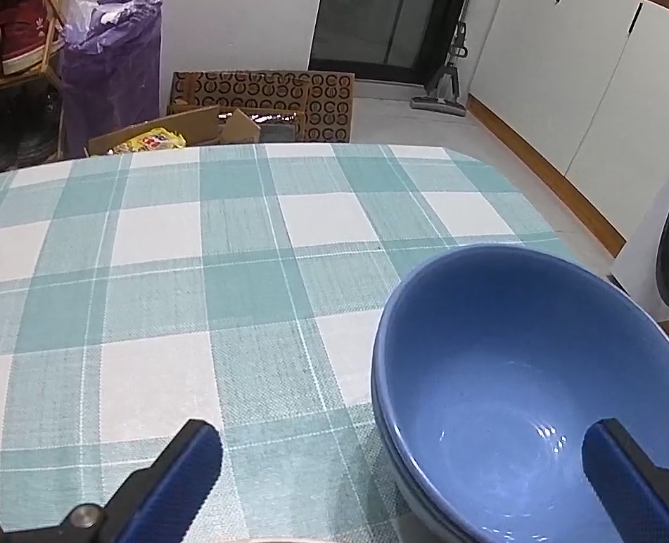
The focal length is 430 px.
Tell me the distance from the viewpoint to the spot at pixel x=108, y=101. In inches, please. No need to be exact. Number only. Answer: 28
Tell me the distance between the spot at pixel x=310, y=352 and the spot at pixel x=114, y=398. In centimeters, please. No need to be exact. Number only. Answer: 13
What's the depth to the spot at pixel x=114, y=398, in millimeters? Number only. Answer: 232
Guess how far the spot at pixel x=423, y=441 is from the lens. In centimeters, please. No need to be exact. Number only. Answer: 21
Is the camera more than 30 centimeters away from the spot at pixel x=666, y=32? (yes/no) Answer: yes
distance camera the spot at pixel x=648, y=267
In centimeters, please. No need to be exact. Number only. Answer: 97
